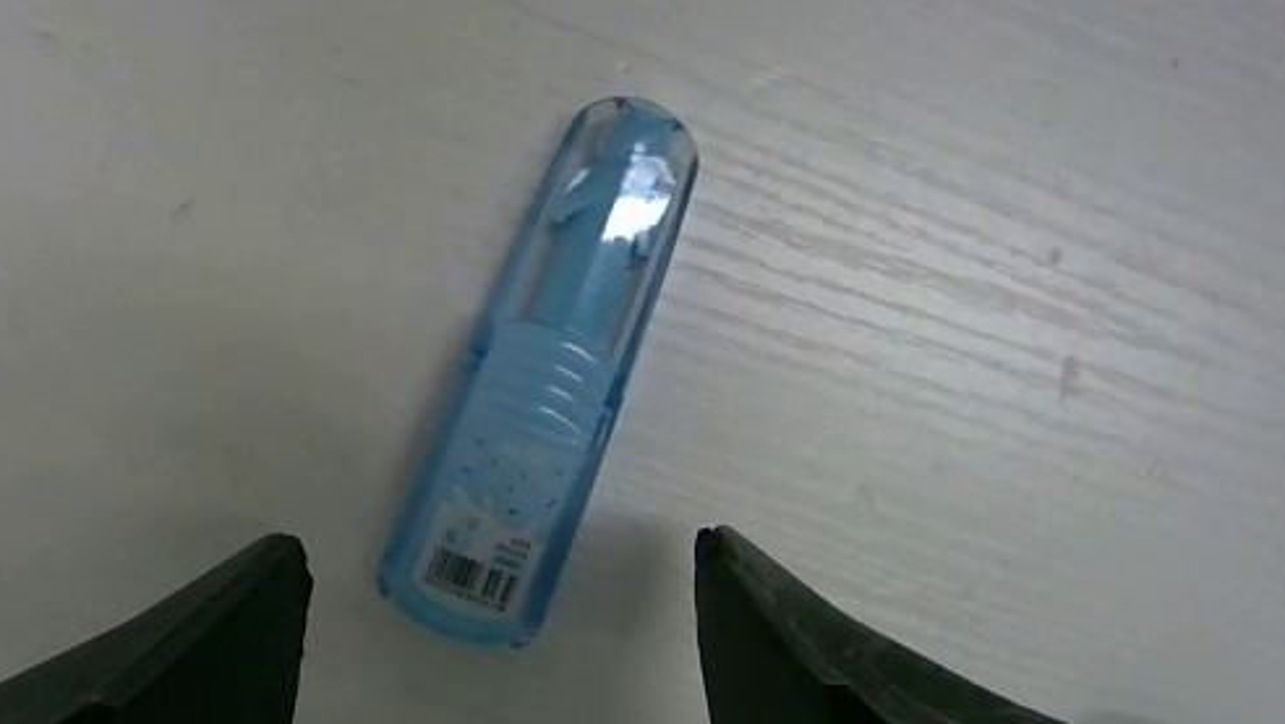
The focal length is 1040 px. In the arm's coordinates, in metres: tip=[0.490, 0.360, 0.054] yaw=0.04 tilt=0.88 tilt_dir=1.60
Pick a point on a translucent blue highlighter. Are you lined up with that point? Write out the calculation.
Translucent blue highlighter: pixel (544, 401)
Where the gripper would land, going straight down: (499, 551)
Gap right in the image ≈ 0.007 m
Gap up in the image ≈ 0.022 m
Image right, in the arm's axes = (cos(yaw), sin(yaw)) = (cos(0.04), sin(0.04)) = (0.999, 0.040)
Image up, in the arm's axes = (-sin(yaw), cos(yaw)) = (-0.040, 0.999)
Move = gap right · image right + gap up · image up = 0.007 · (0.999, 0.040) + 0.022 · (-0.040, 0.999) = (0.006, 0.022) m
Target = tip + move = (0.490, 0.360) + (0.006, 0.022) = (0.496, 0.382) m
Length of the move = √(0.006² + 0.022²) = 0.023 m
Lined up (within 0.02 m)? 0.023 ≥ 0.02, so no
